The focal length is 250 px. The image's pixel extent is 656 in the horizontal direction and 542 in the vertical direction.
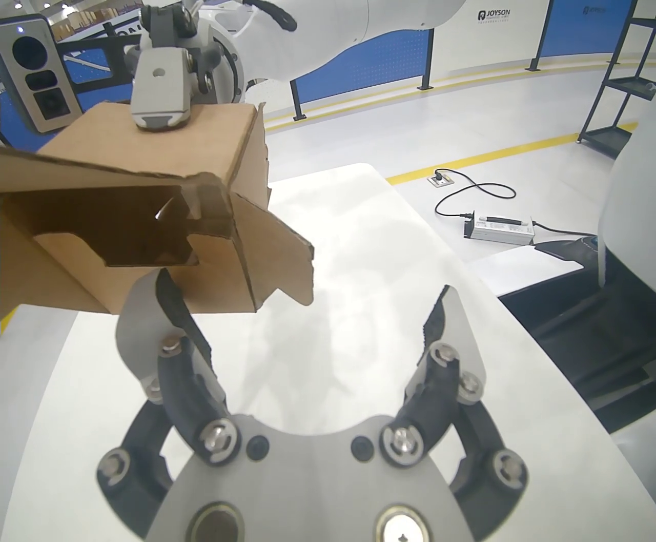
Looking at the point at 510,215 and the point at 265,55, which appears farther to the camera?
the point at 510,215

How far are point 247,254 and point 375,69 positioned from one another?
3.31 m

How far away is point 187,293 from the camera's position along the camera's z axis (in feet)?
0.39

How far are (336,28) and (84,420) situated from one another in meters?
0.53

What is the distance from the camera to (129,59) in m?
0.12

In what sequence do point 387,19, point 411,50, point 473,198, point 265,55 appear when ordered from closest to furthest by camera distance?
point 265,55 → point 387,19 → point 473,198 → point 411,50

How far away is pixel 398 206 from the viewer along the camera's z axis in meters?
0.45

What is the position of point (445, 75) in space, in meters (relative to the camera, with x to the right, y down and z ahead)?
(1.510, -2.285, 2.650)

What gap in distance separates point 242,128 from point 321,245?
311 millimetres

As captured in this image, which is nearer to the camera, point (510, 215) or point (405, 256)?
point (405, 256)

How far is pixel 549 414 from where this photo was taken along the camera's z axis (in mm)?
207

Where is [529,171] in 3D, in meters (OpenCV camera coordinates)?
(1.320, -0.638, 1.420)

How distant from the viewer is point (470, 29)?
2318 millimetres

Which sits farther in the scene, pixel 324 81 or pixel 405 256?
pixel 324 81

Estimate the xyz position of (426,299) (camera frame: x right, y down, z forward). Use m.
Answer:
(0.144, 0.031, 0.311)

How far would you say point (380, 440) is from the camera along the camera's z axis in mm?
57

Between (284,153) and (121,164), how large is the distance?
240.6cm

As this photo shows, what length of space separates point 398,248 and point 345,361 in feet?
0.65

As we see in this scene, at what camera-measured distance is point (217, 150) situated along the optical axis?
8.3 centimetres

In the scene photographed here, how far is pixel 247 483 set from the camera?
51mm

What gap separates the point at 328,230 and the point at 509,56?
3.90 meters

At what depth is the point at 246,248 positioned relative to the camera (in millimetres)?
98

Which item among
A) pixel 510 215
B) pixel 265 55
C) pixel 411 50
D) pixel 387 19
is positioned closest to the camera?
pixel 265 55
